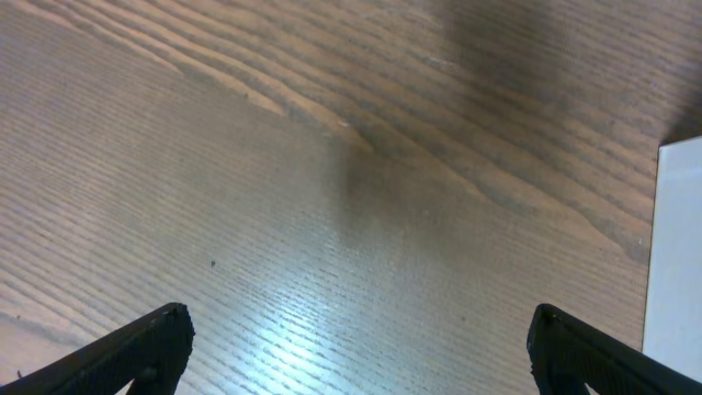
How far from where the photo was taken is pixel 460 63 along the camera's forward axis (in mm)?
221

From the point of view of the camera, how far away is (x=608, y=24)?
8.51 inches

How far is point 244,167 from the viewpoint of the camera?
0.746ft

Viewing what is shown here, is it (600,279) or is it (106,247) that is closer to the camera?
(600,279)

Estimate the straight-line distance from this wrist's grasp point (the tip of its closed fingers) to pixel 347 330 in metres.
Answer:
0.131

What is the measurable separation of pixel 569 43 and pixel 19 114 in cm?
36.4

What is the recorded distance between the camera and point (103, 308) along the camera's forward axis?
0.749 feet

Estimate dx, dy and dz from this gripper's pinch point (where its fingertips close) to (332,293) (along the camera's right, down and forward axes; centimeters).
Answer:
(-1.2, 2.5, 12.4)

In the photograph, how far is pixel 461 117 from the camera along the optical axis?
0.219m

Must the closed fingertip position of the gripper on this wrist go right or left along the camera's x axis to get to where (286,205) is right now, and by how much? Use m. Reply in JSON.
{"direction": "left", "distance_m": 0.041}

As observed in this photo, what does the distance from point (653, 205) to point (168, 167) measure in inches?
11.81

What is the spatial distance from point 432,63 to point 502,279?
0.457 ft

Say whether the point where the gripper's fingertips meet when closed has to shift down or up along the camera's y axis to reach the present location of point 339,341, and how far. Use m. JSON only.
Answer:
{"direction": "down", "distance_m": 0.054}

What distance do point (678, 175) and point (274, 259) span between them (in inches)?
9.63

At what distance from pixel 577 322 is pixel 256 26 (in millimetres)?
236

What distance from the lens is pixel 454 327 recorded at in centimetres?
21.3

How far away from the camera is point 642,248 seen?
0.682 feet

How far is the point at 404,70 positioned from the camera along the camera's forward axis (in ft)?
0.733

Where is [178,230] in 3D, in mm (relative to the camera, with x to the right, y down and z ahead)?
(-113, 21, 228)

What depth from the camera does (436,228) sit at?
0.217m

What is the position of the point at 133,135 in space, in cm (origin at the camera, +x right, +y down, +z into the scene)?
(-14.6, -4.1, 23.4)

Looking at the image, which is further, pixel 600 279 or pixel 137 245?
pixel 137 245

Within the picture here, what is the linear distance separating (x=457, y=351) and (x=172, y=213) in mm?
198

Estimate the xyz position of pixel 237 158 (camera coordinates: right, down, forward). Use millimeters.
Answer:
(-75, -25, 228)
